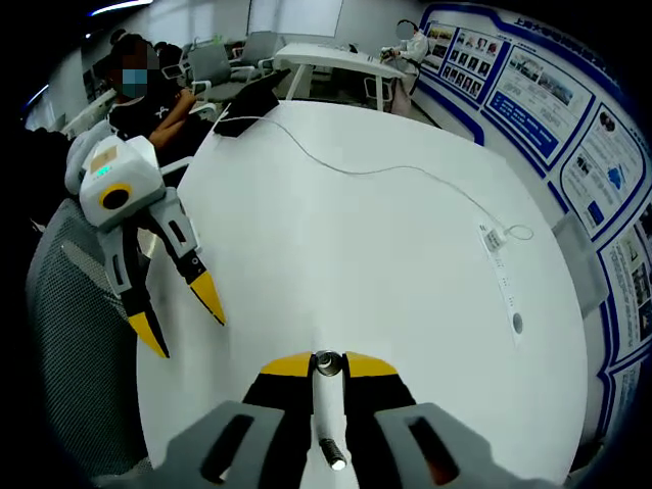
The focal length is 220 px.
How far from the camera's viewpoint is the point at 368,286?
0.856ft

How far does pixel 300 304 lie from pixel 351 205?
174mm

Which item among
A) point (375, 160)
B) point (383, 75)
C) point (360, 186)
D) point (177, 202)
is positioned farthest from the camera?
point (383, 75)

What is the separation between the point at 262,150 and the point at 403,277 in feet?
1.116

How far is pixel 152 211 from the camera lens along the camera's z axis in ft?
0.462

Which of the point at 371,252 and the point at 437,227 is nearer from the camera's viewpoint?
the point at 371,252

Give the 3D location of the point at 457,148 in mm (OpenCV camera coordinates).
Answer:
(435, -326, 573)

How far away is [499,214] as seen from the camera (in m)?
0.420

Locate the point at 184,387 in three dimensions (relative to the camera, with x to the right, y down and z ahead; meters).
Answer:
(-0.155, 0.153, 0.158)

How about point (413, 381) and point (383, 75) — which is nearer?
point (413, 381)

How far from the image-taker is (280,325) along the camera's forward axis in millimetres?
220

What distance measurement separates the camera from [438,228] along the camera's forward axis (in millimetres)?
341

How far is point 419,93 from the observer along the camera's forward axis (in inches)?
109.52

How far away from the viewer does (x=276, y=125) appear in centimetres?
44.7

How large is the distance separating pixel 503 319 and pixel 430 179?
323 millimetres

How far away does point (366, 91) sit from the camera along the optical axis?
1784 mm

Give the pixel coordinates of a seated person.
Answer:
(152, 96)

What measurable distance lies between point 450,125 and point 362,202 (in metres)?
3.008
